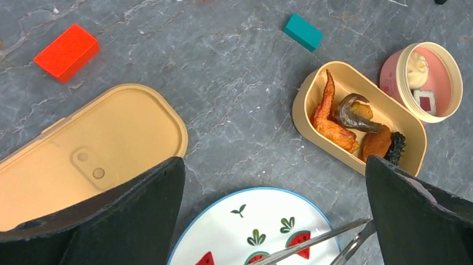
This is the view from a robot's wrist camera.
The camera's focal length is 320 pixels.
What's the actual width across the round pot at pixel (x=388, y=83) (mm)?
about 123 mm
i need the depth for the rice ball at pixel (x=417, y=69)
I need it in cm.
about 44.5 cm
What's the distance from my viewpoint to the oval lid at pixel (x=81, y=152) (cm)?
about 29.5 cm
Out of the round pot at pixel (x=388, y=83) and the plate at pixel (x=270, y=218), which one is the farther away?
the round pot
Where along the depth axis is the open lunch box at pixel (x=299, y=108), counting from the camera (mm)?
about 369 mm
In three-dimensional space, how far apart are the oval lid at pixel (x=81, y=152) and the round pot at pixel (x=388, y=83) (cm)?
about 37.6 cm
